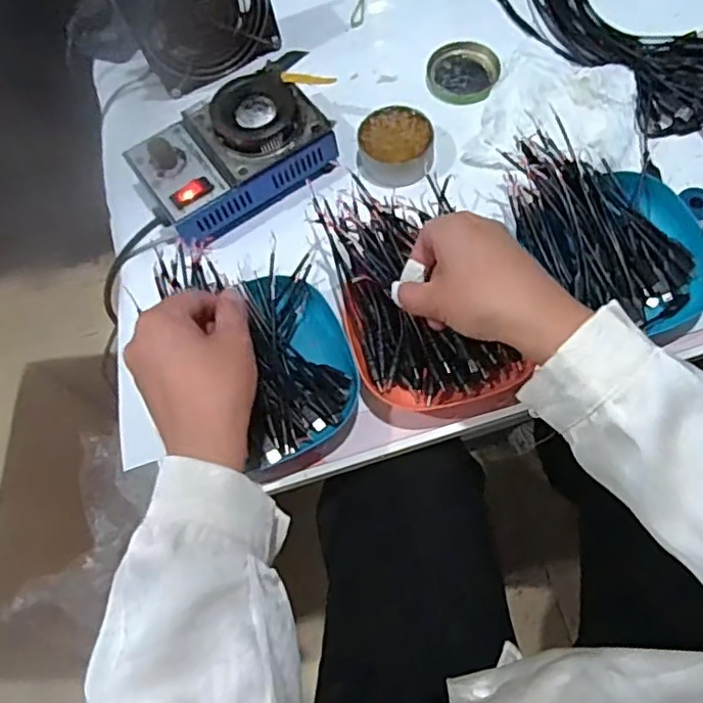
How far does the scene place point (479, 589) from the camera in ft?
1.586

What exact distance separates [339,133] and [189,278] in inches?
7.73

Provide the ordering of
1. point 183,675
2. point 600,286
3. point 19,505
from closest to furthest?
1. point 183,675
2. point 600,286
3. point 19,505

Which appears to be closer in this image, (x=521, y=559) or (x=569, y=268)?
(x=569, y=268)

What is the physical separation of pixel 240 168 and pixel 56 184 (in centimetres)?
55.0

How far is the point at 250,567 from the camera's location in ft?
1.142

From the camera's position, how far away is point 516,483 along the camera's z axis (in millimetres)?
910

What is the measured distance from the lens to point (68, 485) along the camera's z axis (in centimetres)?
82.1

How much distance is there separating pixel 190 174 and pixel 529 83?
305mm

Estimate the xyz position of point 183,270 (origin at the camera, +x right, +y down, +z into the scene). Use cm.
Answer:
(-12.2, -6.0, 48.8)

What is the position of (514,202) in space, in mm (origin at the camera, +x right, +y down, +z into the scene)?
(128, -116, 480)

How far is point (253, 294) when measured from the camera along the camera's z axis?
0.483 metres

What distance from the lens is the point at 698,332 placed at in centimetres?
45.4

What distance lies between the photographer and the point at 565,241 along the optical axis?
0.466 m

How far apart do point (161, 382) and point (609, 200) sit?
34.5 centimetres

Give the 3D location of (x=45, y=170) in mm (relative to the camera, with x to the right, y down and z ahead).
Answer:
(-414, -249, 928)

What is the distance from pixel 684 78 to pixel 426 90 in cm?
22.7

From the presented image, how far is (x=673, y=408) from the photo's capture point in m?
0.300

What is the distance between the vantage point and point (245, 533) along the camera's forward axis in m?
0.349

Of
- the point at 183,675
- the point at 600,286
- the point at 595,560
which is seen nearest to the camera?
the point at 183,675

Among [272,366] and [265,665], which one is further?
[272,366]

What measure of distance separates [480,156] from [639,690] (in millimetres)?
417

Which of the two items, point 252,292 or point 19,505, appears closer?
point 252,292
